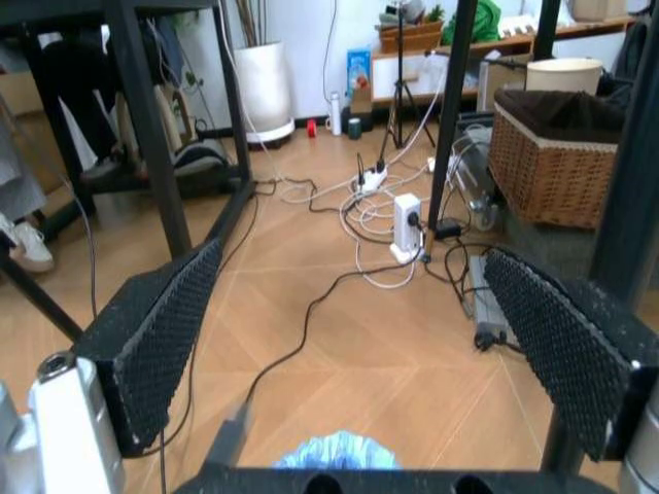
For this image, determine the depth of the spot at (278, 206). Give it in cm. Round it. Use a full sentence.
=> The distance between the lens and the spot at (278, 206) is 158 cm.
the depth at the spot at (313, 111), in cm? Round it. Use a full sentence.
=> Seen from the camera, the spot at (313, 111) lies at a depth of 253 cm.
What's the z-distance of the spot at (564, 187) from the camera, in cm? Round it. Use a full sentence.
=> The spot at (564, 187) appears at a camera distance of 90 cm.
